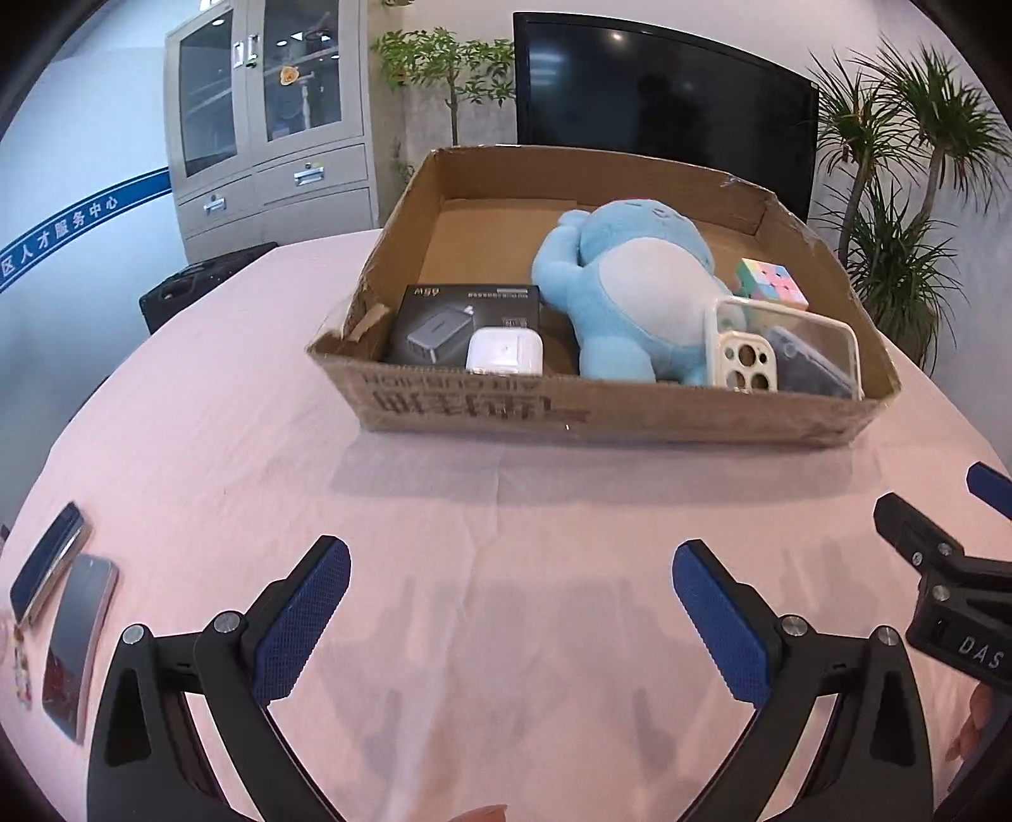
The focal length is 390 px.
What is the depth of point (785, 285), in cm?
25.6
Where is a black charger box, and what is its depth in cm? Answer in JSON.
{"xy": [468, 317], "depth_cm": 22.9}
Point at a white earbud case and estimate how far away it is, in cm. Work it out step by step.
Pixel: (505, 351)
Opposite edges: (468, 349), (542, 351)
Span in pixels = sqrt((542 - 468)^2 + (351 - 349)^2) = 74 px
Real span ≈ 4.0 cm
Depth = focal length * real span / span in pixels = 390 * 4.0 / 74 = 21.1 cm
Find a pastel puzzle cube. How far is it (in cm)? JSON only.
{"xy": [772, 283], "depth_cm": 25.7}
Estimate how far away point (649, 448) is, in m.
0.228
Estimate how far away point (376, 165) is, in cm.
89.0
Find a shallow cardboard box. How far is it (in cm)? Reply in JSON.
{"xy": [481, 411], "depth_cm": 21.6}
